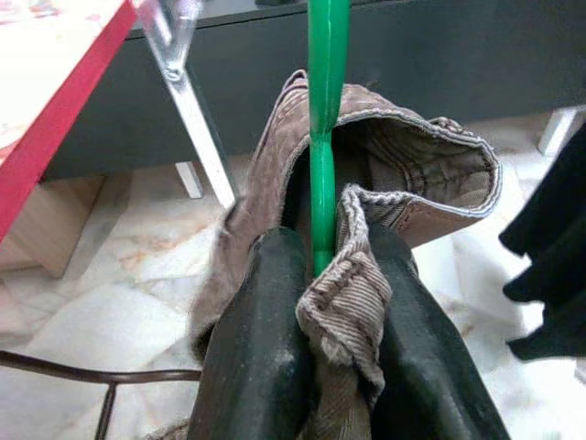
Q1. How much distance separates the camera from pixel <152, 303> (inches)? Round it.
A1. 36 in

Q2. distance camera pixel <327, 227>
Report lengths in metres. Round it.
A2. 0.08 m

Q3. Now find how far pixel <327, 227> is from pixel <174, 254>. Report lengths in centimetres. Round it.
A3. 99 cm

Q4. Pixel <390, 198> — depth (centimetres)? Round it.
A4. 8 cm

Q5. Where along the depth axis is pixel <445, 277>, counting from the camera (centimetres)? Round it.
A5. 89 cm

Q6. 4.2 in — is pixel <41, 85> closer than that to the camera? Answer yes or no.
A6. no

